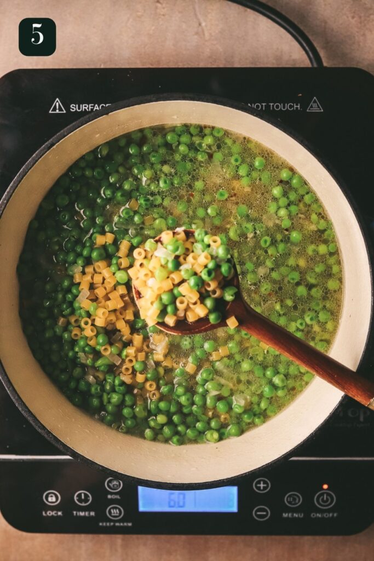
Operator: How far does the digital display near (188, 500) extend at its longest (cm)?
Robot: 7.5
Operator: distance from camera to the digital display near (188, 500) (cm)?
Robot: 58.1
